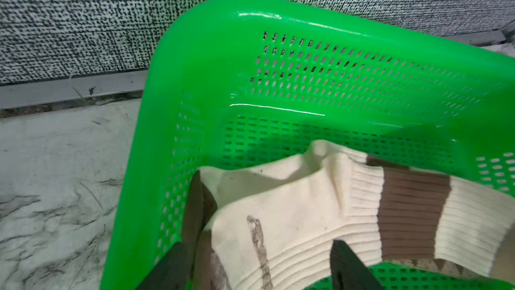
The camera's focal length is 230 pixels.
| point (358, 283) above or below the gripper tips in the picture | below |
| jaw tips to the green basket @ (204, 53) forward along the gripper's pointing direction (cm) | 9.4 |
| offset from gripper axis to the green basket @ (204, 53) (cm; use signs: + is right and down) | [-3.4, -5.6] |
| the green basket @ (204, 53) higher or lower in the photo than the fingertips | higher |
